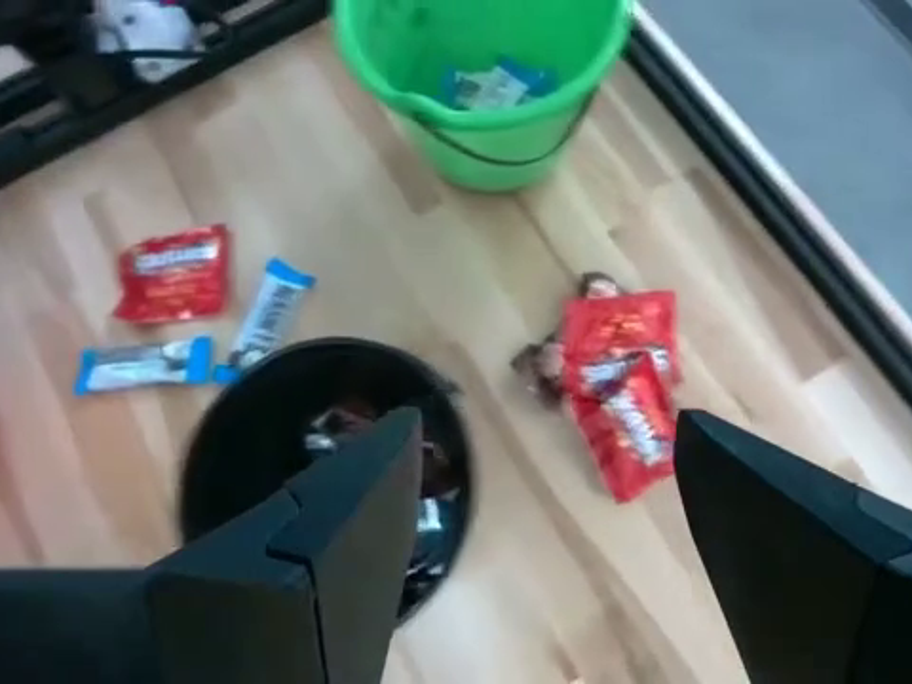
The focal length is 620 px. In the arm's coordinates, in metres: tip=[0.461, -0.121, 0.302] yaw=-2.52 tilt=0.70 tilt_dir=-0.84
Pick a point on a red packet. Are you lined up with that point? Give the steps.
Red packet: pixel (173, 266)
Spot straight below the gripper: (566, 521)
Gap right in the image ≈ -0.278 m
Gap up in the image ≈ 0.175 m
Image right, in the arm's axes = (cos(yaw), sin(yaw)) = (cos(-2.52), sin(-2.52)) = (-0.813, -0.582)
Image up, in the arm's axes = (-sin(yaw), cos(yaw)) = (0.582, -0.813)
Move = gap right × image right + gap up × image up = -0.278 × (-0.813, -0.582) + 0.175 × (0.582, -0.813) = (0.328, 0.020) m
Goal = tip + move = (0.461, -0.121) + (0.328, 0.020) = (0.789, -0.101) m
Length of the move = √(0.328² + 0.020²) = 0.329 m
Lined up (within 0.02 m)? 0.329 ≥ 0.02, so no
